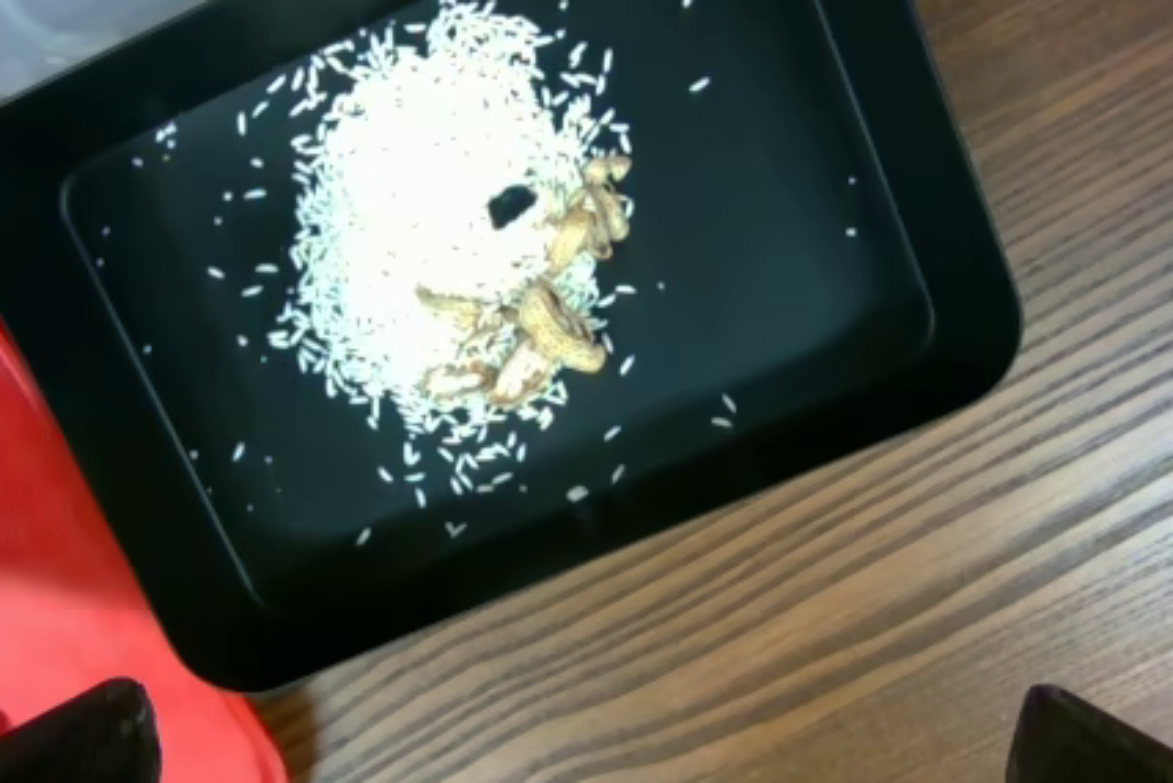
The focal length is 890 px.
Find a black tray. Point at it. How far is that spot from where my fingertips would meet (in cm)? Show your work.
Where the fingertips would meet: pixel (580, 726), depth ~ 9.5 cm
Black tray: pixel (850, 331), depth ~ 28.8 cm
Forward = object depth - fingertip depth = 28.8 - 9.5 = 19.3 cm
Right of the fingertips ~ 8.7 cm
Down from the fingertips ~ -5.7 cm
Total distance = sqrt(forward**2 + right**2 + down**2) = sqrt(19.3**2 + 8.7**2 + (-5.7)**2) = 21.9 cm
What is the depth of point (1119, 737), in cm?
7.8
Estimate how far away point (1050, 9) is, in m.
0.274
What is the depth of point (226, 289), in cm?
28.9
